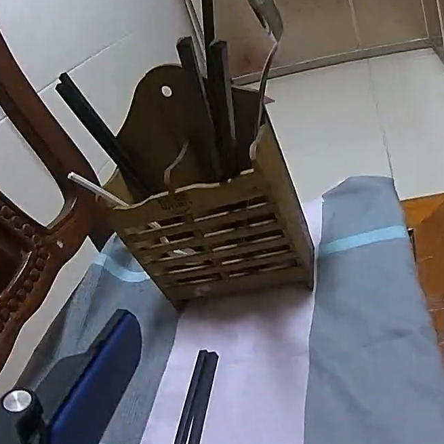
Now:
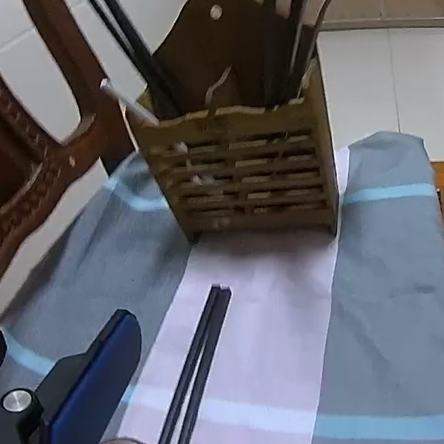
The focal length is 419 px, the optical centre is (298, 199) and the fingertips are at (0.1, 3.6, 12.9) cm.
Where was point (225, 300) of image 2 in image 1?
[212, 364]
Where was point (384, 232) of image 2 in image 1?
[357, 281]
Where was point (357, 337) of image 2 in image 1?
[336, 389]
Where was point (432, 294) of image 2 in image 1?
[407, 338]
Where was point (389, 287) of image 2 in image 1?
[365, 336]
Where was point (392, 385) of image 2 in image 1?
[372, 431]
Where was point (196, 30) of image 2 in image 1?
[152, 109]
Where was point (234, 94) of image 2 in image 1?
[195, 168]
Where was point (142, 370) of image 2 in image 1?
[142, 435]
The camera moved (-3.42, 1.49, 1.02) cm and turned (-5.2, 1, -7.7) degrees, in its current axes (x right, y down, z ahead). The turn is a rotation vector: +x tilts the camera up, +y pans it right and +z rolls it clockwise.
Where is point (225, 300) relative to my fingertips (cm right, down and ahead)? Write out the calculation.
Same point in image 1: (212, 364)
Lens distortion: too large to triangulate
Depth ~ 31.4 cm
Right of the camera ~ -5.7 cm
Down from the camera ~ 7.8 cm
Offset = (right, down, depth) - fingertips = (-5.7, 7.8, 31.4) - (0.1, 3.6, 12.9) = (-5.8, 4.2, 18.5) cm
If I closed now, would that point be between the fingertips? no
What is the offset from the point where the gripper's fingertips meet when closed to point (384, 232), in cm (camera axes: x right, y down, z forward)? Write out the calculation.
Same point in image 1: (357, 281)
Lens distortion: small
With the camera's turn undone = (357, 281) rotated by (5.2, -1, 7.7) degrees = (340, 249)
Parallax in x = 340 - 384 = -44 px
Pixels from centre = 340 - 298 = 42 px
Depth = (focal length * move right - pixels from centre * move ahead) / parallax = (419 * (-3.42) - 42 * 1.02) / (-44) = (-1432.98 - 42.84) / (-44) = -1475.82 / (-44) = 33.5 cm
Right of the camera = (x - centre x) * depth / focal length = (384 - 298) * 33.5 / 419 = 6.9 cm
Down from the camera = (y - centre y) * depth / focal length = (232 - 199) * 33.5 / 419 = 2.6 cm
Offset = (right, down, depth) - fingertips = (6.9, 2.6, 33.5) - (0.1, 3.6, 12.9) = (6.8, -1.0, 20.6) cm
If I closed now, would that point be between the fingertips? no
